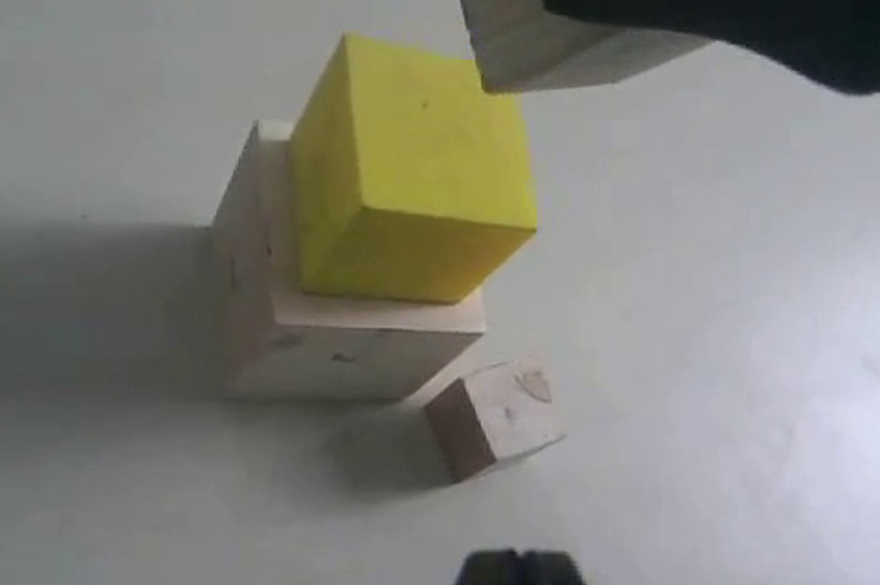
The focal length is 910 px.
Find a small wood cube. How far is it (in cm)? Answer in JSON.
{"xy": [495, 416], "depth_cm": 38.2}
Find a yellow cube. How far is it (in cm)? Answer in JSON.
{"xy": [407, 157], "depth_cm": 27.9}
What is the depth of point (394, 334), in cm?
33.1
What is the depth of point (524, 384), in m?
0.395
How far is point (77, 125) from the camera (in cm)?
38.0
